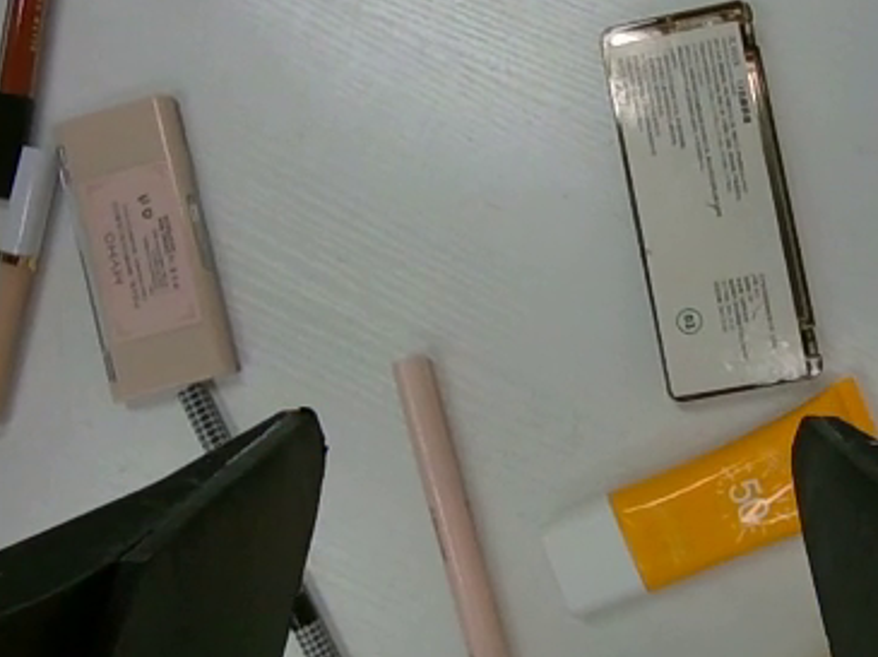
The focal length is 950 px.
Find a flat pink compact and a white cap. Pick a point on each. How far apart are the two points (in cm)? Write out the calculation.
Flat pink compact: pixel (145, 246), depth ≈ 33.4 cm
White cap: pixel (595, 557), depth ≈ 31.0 cm
Gap in the image plane ≈ 18.8 cm
Depth gap = 33.4 - 31.0 = 2.4 cm
Distance = √(gap in the image plane² + depth gap²) = √(18.8² + 2.4²) = 19.0 cm
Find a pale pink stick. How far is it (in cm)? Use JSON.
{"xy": [458, 535], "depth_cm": 32.3}
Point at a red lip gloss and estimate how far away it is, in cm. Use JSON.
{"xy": [15, 42], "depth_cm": 34.1}
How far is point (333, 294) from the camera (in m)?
0.336
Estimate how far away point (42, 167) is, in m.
0.340
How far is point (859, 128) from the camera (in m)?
0.319
